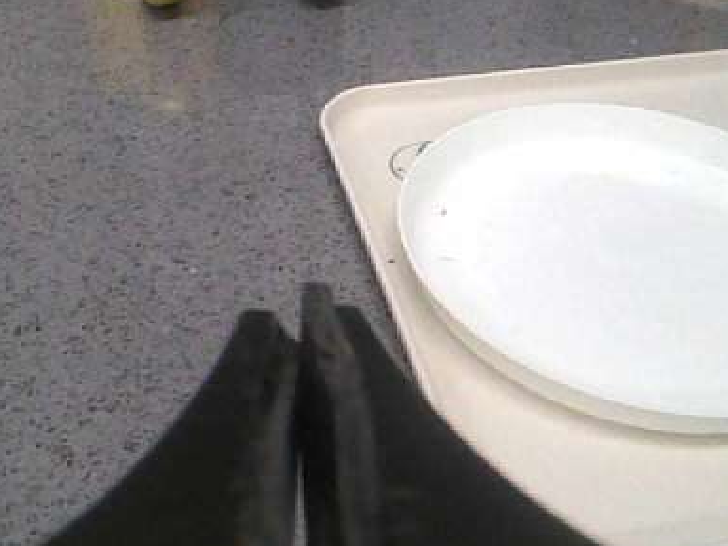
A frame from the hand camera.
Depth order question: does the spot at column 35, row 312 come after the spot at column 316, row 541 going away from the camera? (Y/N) Y.
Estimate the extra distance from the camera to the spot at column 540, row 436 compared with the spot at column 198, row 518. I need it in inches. 10.0 in.
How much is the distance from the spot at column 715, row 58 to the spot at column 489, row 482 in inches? 19.0 in.
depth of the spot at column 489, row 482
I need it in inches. 3.1 in.
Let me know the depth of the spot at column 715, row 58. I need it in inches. 20.0 in.
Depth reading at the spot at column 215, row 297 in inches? 14.4 in.
